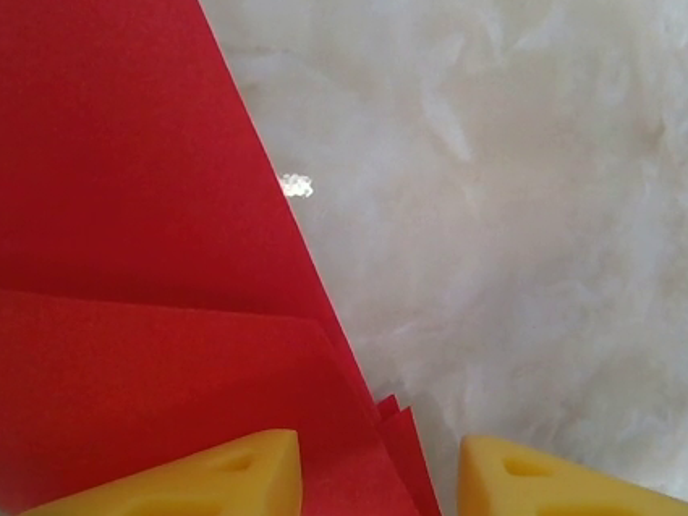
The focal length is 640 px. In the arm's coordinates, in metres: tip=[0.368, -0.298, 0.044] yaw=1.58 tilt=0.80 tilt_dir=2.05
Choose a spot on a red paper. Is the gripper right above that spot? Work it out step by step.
Red paper: at (65, 160)
Going straight down, the gripper lands at: (311, 425)
Offset right in the image ≈ -0.035 m
Offset up in the image ≈ 0.044 m
Image right, in the arm's axes = (cos(yaw), sin(yaw)) = (cos(1.58), sin(1.58)) = (-0.009, 1.000)
Image up, in the arm's axes = (-sin(yaw), cos(yaw)) = (-1.000, -0.009)
Move = offset right · image right + offset up · image up = -0.035 · (-0.009, 1.000) + 0.044 · (-1.000, -0.009) = (-0.044, -0.035) m
Goal = tip + move = (0.368, -0.298) + (-0.044, -0.035) = (0.324, -0.333) m
Distance to move = √((-0.044)² + (-0.035)²) = 0.056 m
Lined up (within 0.02 m)? 0.056 ≥ 0.02, so no
